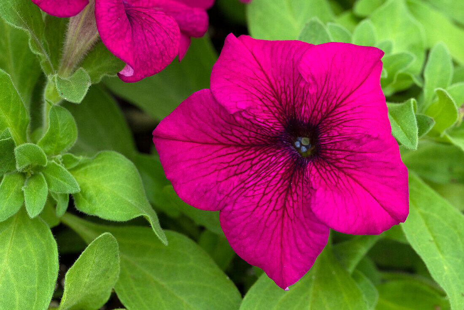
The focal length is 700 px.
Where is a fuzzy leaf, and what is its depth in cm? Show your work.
Position in the image: (112, 190)
Opposite edges: (79, 163), (166, 241)
Size in the image = √((166 − 79)² + (241 − 163)²) = 117 px
True size ≈ 3.3 cm
Distance = focal length × true size / size in the image = 700 × 3.3 / 117 = 19.7 cm
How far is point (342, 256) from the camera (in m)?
0.228
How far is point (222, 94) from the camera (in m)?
0.186
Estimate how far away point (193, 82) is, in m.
0.274
